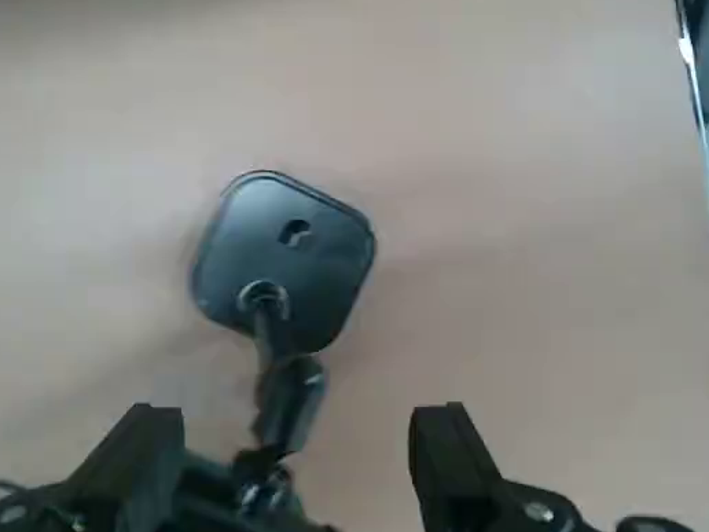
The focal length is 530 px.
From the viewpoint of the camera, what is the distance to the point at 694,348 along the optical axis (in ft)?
1.690

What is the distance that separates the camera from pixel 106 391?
0.395 m

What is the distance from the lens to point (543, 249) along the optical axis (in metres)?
0.468

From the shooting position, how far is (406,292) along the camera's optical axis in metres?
0.442

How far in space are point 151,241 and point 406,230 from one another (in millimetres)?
199

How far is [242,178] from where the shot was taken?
38.7cm

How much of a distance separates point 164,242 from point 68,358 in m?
0.111

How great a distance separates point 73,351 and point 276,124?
0.749ft

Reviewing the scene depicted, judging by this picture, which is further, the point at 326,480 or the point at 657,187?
the point at 657,187

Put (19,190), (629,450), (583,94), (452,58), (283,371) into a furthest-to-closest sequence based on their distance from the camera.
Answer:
1. (629,450)
2. (583,94)
3. (452,58)
4. (19,190)
5. (283,371)

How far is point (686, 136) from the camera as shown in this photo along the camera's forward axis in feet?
1.608

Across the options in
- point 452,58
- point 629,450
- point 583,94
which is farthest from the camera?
point 629,450

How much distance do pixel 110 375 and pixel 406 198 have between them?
10.52 inches

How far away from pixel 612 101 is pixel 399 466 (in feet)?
1.207

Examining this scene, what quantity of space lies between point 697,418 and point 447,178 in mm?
345

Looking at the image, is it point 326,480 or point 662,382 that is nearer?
point 326,480

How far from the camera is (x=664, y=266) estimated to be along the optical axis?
49.9 centimetres

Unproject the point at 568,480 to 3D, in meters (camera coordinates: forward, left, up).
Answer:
(0.497, -0.195, -0.196)

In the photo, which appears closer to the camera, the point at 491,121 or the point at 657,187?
the point at 491,121

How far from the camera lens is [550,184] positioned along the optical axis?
0.463m

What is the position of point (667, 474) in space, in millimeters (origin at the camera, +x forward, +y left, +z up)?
(523, -298, -199)

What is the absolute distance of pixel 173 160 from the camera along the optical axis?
0.390 meters

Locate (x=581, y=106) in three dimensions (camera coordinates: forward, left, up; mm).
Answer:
(463, -198, 139)
